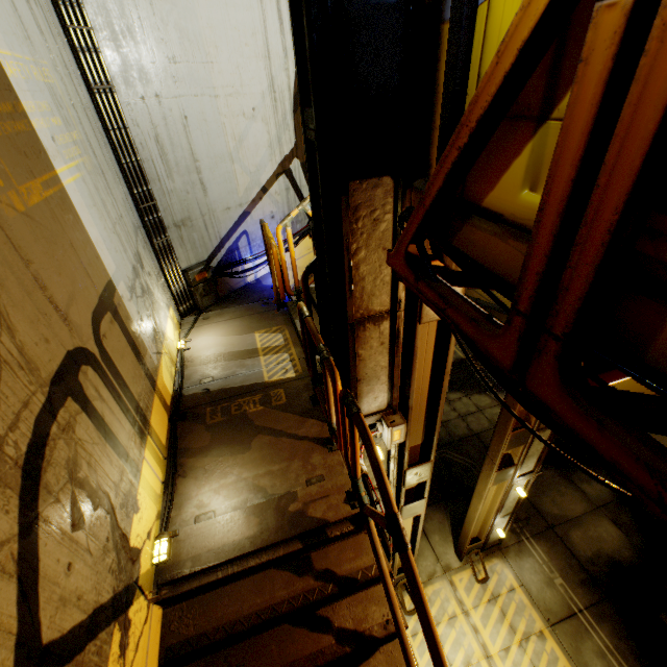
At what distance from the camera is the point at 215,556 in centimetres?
292

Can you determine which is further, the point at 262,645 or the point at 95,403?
the point at 262,645

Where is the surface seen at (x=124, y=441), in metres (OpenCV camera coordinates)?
(-1.84, 0.95, 2.93)

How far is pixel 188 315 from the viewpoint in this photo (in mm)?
6199

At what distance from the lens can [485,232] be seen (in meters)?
1.54

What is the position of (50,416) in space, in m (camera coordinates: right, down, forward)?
(-1.76, 0.52, 2.07)

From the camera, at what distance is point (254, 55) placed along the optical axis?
18.9 feet

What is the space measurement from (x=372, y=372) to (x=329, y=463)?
107 cm

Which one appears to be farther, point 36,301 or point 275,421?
point 275,421

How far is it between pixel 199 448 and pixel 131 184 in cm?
385

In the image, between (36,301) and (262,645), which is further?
(262,645)

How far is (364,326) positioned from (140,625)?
292 cm

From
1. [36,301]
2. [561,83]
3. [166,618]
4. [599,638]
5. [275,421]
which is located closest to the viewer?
[561,83]

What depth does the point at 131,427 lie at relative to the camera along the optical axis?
314 centimetres

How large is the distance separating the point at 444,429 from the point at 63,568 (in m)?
10.6

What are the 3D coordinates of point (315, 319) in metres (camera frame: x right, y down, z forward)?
(-0.30, -0.23, 5.41)

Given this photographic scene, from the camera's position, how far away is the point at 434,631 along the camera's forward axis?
1.87 meters

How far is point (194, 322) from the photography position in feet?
19.6

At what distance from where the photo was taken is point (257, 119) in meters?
6.18

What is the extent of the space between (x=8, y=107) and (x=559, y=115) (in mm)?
3502

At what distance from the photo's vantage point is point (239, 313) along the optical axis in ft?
20.3

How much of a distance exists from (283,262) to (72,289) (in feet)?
9.89

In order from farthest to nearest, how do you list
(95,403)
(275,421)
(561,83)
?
(275,421)
(95,403)
(561,83)
